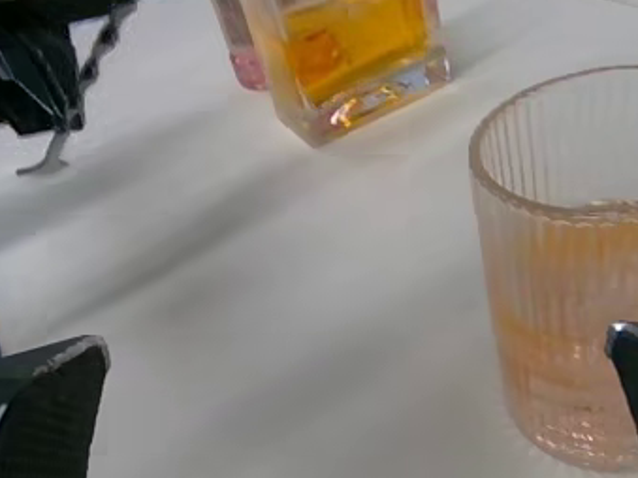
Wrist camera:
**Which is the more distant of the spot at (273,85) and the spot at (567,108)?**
The spot at (273,85).

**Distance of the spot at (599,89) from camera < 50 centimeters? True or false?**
True.

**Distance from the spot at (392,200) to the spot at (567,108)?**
That's roughly 14.5 centimeters.

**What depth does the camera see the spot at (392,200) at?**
I'd say 35.2 centimeters.

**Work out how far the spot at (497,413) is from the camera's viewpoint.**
24.0 centimeters.

